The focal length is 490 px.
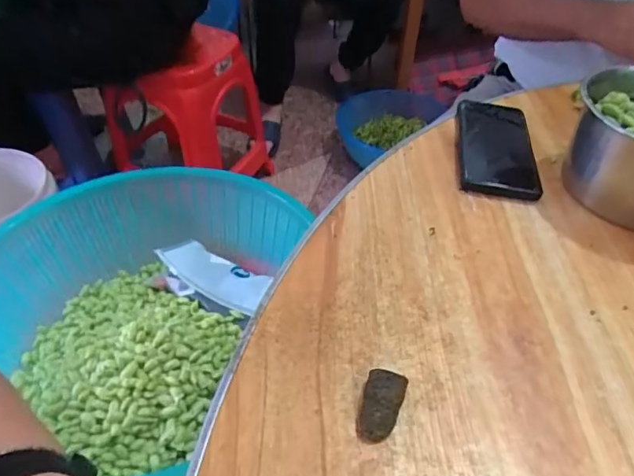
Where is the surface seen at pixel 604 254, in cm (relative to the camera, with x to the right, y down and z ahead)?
(24.2, 1.4, 39.1)

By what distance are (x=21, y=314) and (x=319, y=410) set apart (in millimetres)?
524

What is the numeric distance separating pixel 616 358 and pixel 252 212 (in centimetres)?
48.6

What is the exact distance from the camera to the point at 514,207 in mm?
428

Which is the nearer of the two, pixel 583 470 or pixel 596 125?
pixel 583 470

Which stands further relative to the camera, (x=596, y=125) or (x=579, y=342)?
(x=596, y=125)

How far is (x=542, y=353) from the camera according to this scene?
1.064ft

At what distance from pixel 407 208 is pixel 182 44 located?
0.969 m

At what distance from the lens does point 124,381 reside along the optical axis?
20.50 inches

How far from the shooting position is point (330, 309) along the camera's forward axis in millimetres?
350

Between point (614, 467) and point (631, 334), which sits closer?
point (614, 467)

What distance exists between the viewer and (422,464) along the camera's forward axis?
0.904 feet

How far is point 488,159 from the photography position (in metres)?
0.916

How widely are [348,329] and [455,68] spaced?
170.0 centimetres

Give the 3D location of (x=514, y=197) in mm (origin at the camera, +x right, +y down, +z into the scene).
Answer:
(183, -37, 436)

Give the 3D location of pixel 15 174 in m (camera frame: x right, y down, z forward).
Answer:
(-0.710, -0.153, 1.219)

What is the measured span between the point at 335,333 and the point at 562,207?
0.834 ft

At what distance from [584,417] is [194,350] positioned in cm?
40.2

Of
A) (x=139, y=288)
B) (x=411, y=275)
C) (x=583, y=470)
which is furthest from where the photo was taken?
(x=139, y=288)

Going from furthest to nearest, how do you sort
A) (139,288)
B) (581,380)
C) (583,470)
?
(139,288), (581,380), (583,470)

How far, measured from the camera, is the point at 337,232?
405 mm

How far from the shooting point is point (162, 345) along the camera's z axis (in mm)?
550

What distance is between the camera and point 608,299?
35.7 cm
